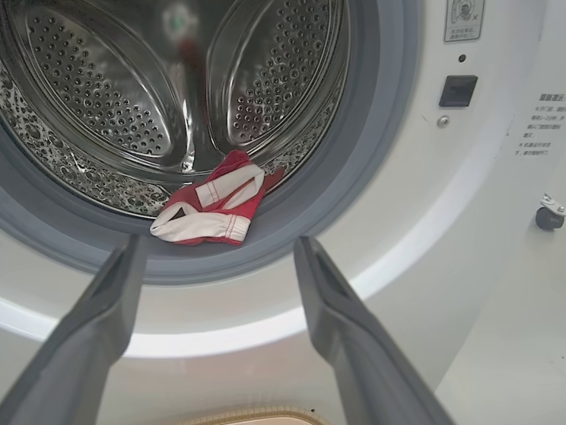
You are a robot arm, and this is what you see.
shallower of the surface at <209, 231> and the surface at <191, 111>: the surface at <209, 231>
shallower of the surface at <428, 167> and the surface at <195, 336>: the surface at <428, 167>
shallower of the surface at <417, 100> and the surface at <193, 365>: the surface at <417, 100>
